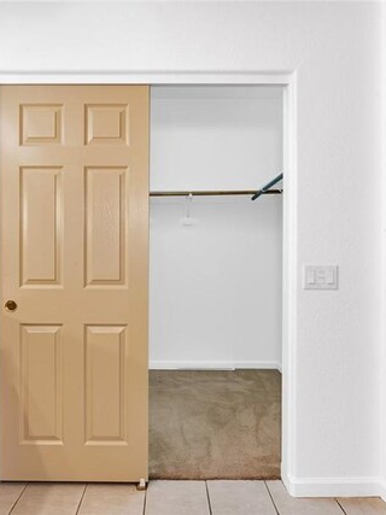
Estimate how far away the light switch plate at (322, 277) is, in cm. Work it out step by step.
Opposite edges: (303, 277), (338, 277)
Actual size ≈ 17.5 cm
Size in the image = 338 - 303 = 35 px
Focal length ≈ 420 px
Distance = focal length · actual size / size in the image = 420 · 17.5 / 35 = 210.0 cm
